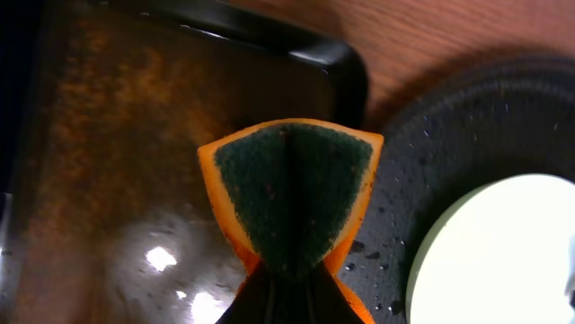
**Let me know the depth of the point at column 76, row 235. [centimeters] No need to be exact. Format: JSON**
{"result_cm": 17}

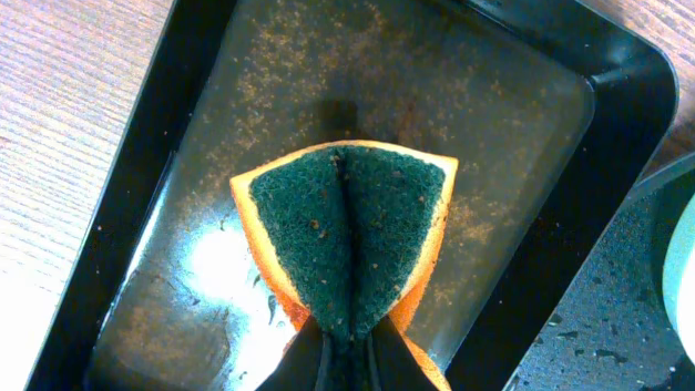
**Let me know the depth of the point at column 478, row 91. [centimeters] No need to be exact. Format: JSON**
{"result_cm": 17}

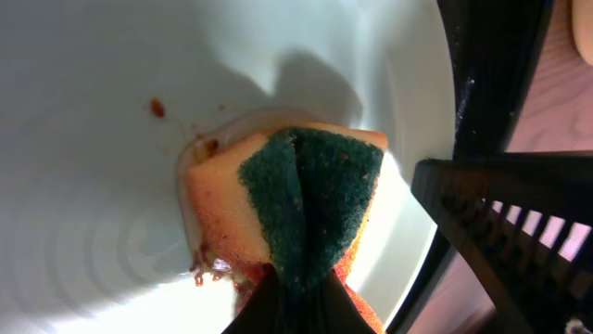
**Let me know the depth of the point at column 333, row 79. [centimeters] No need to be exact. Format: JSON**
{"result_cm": 10}

